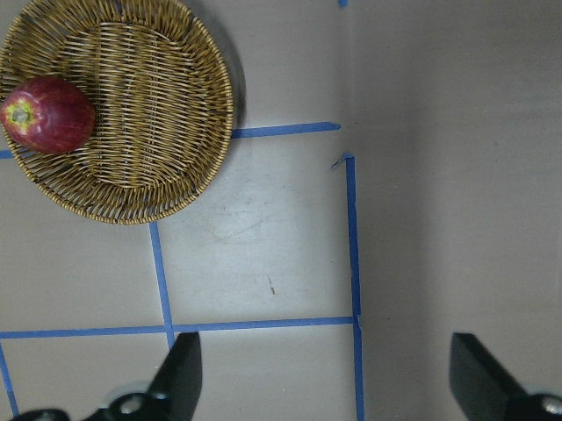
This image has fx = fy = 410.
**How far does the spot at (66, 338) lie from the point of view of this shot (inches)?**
about 21 inches

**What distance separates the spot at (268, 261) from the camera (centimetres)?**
about 50 centimetres

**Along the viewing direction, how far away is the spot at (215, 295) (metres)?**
about 0.51 metres

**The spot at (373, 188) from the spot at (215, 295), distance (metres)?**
about 0.23 metres

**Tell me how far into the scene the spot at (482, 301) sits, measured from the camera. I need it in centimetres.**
about 50 centimetres

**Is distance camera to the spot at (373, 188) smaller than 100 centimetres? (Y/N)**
Y

